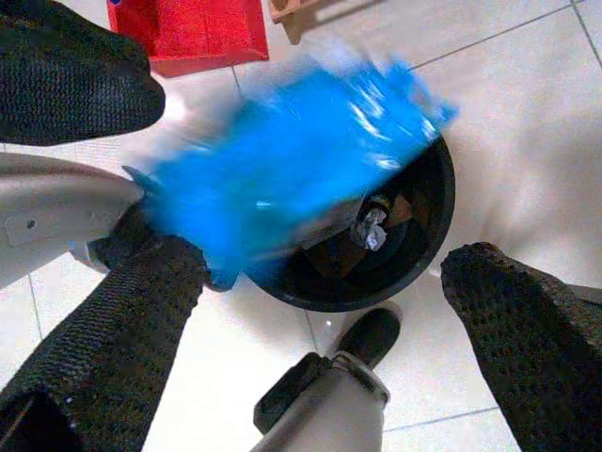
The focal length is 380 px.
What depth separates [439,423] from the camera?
571 mm

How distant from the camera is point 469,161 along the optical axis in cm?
58.2

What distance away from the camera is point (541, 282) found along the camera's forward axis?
70 millimetres

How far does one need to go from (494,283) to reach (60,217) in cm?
26.0

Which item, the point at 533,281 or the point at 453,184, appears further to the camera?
the point at 453,184

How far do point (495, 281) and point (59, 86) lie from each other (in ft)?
0.365

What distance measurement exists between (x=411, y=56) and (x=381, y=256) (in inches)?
12.69

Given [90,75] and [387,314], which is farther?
[387,314]

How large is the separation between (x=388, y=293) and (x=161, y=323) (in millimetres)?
310

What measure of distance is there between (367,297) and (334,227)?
0.219 metres

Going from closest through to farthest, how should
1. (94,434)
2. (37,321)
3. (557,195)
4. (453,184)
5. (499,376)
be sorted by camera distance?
(94,434), (499,376), (453,184), (557,195), (37,321)

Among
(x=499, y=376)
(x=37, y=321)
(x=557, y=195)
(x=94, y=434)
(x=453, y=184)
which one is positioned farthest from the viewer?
(x=37, y=321)

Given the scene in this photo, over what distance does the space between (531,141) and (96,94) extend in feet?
2.034

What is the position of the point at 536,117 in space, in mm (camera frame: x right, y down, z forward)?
(357, -151, 565)

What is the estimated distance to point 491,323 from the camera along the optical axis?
0.083 meters

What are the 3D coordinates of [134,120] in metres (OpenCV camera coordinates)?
(-0.047, -0.028, 0.110)

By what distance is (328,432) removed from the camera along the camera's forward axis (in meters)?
0.221

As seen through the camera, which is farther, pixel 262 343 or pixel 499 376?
pixel 262 343

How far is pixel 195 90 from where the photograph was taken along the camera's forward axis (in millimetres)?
688

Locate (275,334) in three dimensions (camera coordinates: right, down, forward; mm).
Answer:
(-37, 193, 633)

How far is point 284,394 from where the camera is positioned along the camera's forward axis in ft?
0.959

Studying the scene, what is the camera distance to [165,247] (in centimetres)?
11.3

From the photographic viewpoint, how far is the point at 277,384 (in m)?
0.310
